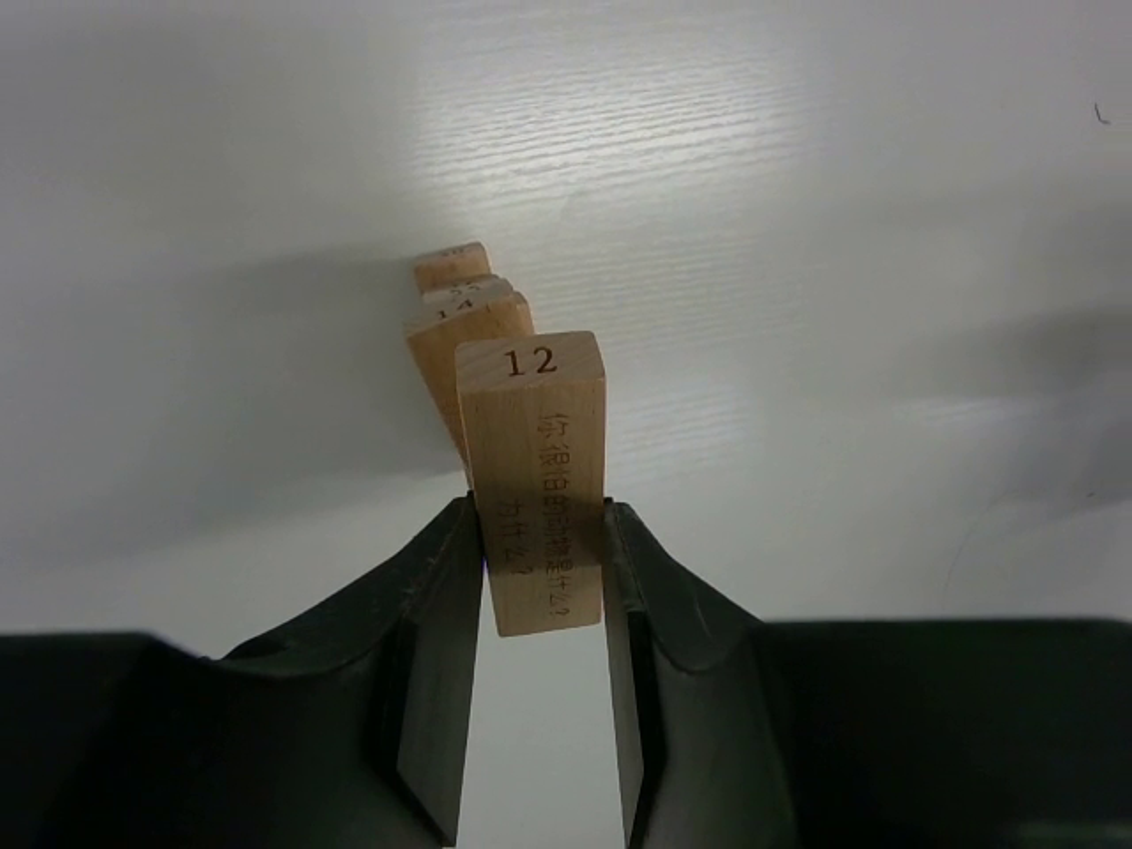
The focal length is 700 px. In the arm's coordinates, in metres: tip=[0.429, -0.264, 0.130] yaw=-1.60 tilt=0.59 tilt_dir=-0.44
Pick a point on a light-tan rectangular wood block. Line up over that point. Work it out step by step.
Light-tan rectangular wood block: at (533, 393)
Where the gripper would land: (541, 511)
Gap right in the image ≈ -0.006 m
Gap up in the image ≈ 0.033 m
Image right, in the arm's axes = (cos(yaw), sin(yaw)) = (cos(-1.60), sin(-1.60)) = (-0.029, -1.000)
Image up, in the arm's axes = (-sin(yaw), cos(yaw)) = (1.000, -0.029)
Move = gap right × image right + gap up × image up = -0.006 × (-0.029, -1.000) + 0.033 × (1.000, -0.029) = (0.033, 0.005) m
New position = tip + move = (0.429, -0.264) + (0.033, 0.005) = (0.462, -0.259) m
Length of the move = √(0.033² + 0.005²) = 0.033 m
Lined up before moving (within 0.02 m)? 0.033 ≥ 0.02, so no
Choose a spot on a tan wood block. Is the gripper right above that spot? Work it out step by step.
Tan wood block: at (501, 317)
Where the gripper would land: (541, 511)
Gap right in the image ≈ -0.005 m
Gap up in the image ≈ 0.040 m
Image right, in the arm's axes = (cos(yaw), sin(yaw)) = (cos(-1.60), sin(-1.60)) = (-0.029, -1.000)
Image up, in the arm's axes = (-sin(yaw), cos(yaw)) = (1.000, -0.029)
Move = gap right × image right + gap up × image up = -0.005 × (-0.029, -1.000) + 0.040 × (1.000, -0.029) = (0.040, 0.004) m
New position = tip + move = (0.429, -0.264) + (0.040, 0.004) = (0.469, -0.260) m
Length of the move = √(0.040² + 0.004²) = 0.040 m
Lined up (within 0.02 m)? 0.040 ≥ 0.02, so no
